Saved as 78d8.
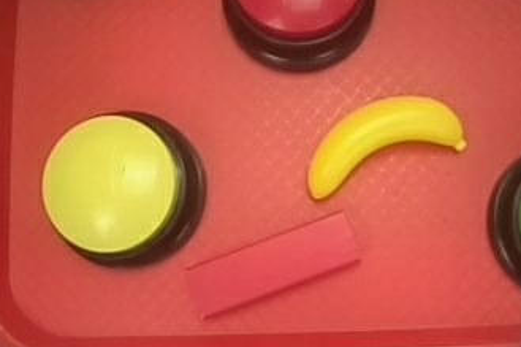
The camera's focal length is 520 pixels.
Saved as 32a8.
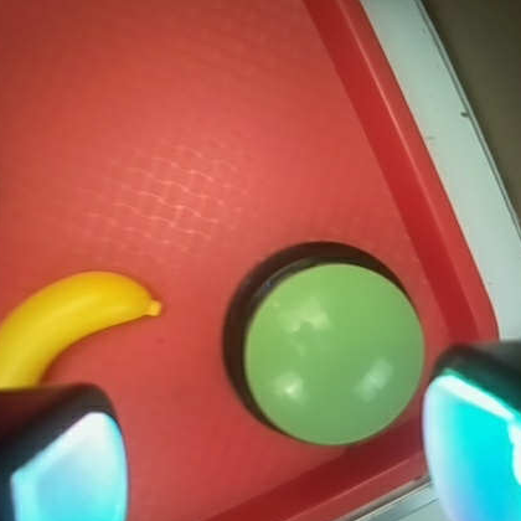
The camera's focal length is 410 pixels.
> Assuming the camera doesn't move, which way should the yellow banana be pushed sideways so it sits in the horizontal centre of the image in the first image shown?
Left.
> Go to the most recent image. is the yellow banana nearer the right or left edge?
Left.
